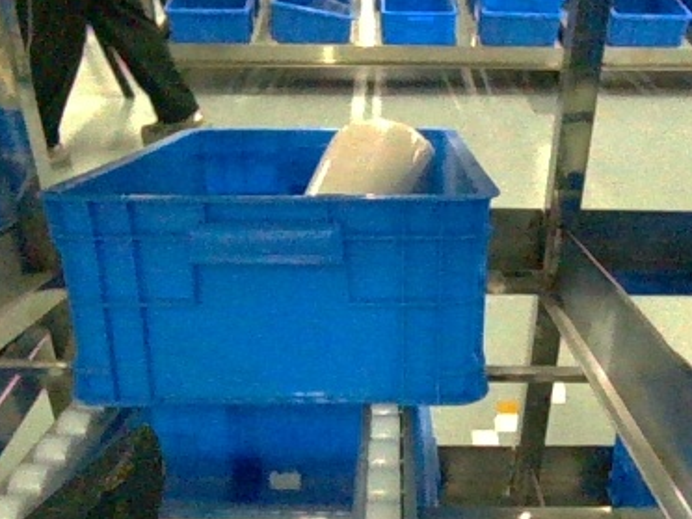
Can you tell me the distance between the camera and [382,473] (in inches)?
19.82

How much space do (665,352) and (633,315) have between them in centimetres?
7.6

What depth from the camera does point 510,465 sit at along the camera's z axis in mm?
1166

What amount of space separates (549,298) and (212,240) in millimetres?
509

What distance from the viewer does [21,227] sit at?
0.880 m

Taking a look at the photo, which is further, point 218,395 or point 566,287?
point 566,287

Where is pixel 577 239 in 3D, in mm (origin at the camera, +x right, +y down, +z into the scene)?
(285, -25, 910)

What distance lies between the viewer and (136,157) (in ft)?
2.478

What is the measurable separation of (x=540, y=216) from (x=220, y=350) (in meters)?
0.518

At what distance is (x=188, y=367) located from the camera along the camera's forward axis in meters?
0.567

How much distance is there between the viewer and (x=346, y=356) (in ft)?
1.826

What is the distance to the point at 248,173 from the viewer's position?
93.4 cm

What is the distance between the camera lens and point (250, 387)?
0.568 metres

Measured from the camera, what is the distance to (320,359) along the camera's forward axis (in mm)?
558

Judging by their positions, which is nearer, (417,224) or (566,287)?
(417,224)

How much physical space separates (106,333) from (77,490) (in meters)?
0.494

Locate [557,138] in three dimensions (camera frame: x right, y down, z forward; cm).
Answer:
(25.1, -14.4, 88.6)

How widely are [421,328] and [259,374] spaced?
12.5cm

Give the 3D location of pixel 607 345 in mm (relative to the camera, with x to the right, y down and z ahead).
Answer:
(243, 80, 684)

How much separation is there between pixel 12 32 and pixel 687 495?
2.731 ft
